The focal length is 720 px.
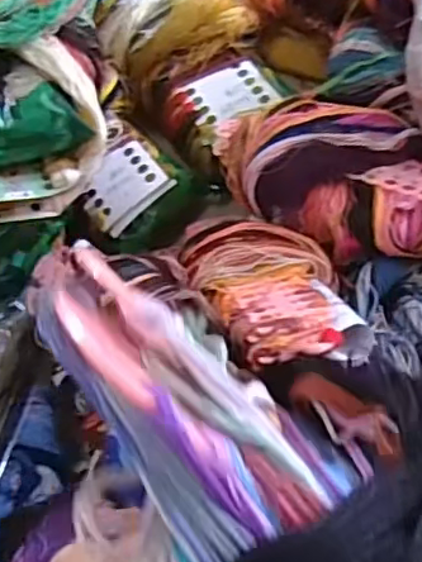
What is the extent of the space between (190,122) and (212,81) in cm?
4.9

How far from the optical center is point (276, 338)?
1.636 ft

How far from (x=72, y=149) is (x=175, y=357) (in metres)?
0.538

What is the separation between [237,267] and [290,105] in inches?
6.45

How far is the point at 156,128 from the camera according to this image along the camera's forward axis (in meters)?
0.804

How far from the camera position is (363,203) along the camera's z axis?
61.6 centimetres

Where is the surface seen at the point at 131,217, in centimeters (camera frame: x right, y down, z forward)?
(-8.0, -6.4, 72.2)

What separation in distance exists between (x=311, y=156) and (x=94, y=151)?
7.48 inches

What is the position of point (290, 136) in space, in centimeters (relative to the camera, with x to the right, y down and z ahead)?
(6.8, -12.5, 62.1)

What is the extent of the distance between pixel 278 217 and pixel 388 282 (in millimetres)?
110

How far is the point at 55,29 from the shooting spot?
0.649m

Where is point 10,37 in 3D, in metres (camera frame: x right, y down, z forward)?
(-0.175, -0.212, 0.625)

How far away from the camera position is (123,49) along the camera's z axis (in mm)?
761

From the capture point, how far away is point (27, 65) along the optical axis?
63.8 cm

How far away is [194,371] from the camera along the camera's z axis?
0.145 m

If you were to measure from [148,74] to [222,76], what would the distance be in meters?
0.078

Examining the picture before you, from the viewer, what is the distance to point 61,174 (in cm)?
62.9

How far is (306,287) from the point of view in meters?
0.576
